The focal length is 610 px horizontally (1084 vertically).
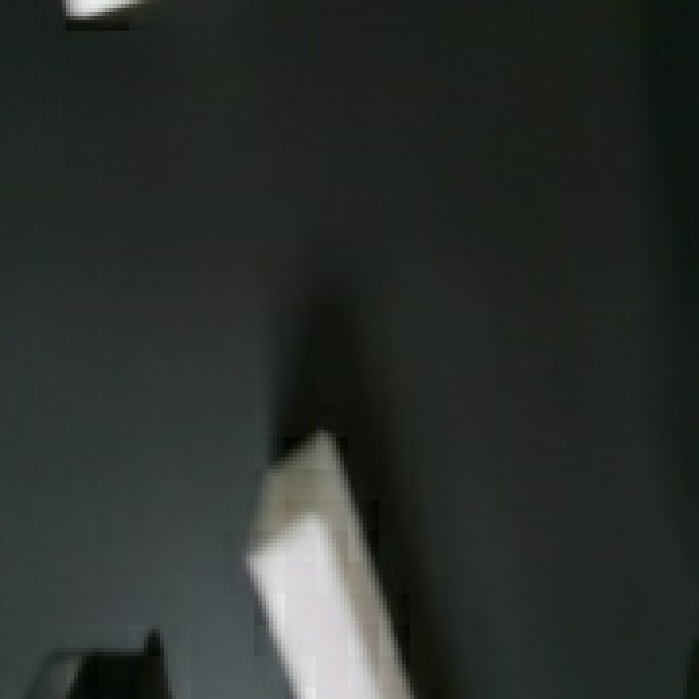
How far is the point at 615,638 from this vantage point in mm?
199

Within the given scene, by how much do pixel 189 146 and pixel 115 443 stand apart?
0.059m

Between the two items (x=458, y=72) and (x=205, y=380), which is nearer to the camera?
(x=458, y=72)

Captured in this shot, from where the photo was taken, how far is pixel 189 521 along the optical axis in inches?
7.90

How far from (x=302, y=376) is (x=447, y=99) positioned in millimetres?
63

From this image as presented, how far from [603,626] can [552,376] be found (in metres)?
0.054

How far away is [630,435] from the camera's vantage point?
0.608ft

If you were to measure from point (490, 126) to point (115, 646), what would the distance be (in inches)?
6.04

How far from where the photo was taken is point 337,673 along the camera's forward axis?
0.169 meters

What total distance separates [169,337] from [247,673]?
0.070 metres

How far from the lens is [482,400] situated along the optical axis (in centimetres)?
18.6

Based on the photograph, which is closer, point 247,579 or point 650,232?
point 650,232

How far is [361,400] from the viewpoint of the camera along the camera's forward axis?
0.189 meters

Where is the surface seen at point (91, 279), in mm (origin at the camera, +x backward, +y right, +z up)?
(-188, -76, 12)

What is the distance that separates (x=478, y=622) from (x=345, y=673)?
54mm

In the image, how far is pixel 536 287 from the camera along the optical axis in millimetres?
179

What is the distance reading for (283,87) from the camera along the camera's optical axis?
173 millimetres

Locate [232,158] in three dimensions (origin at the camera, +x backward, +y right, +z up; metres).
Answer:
(-0.178, -0.033, 0.031)

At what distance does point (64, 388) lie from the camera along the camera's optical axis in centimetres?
19.5

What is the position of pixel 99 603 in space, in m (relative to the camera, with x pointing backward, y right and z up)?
(-0.208, -0.082, -0.047)

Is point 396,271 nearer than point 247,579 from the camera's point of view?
Yes
